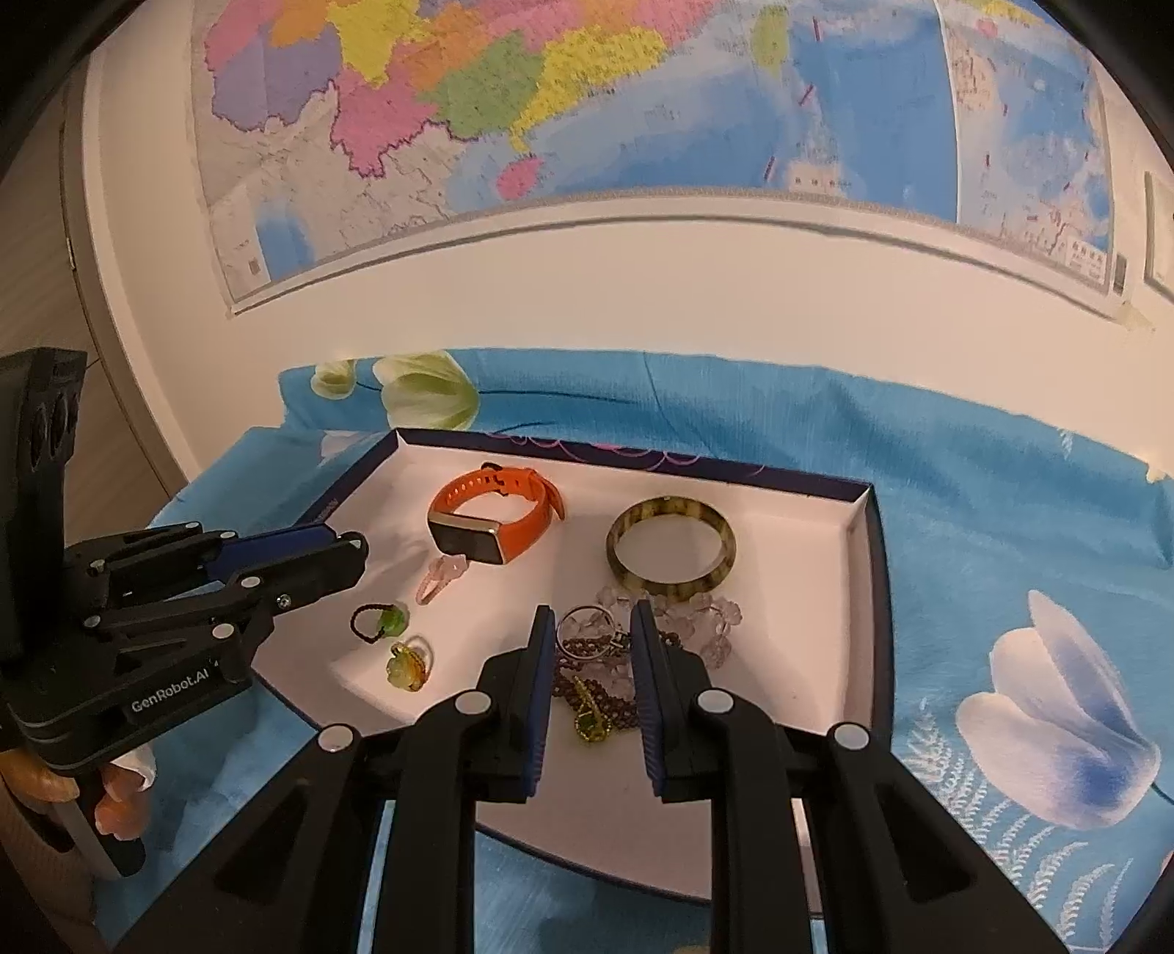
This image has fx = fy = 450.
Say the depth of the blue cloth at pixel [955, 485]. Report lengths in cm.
22.0 cm
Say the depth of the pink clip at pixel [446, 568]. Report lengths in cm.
21.3 cm
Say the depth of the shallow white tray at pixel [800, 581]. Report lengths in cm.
19.0 cm
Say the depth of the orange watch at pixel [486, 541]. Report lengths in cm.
21.2 cm
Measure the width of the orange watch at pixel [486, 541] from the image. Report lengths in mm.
66 mm
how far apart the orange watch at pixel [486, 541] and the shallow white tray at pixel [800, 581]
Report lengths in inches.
5.9 in
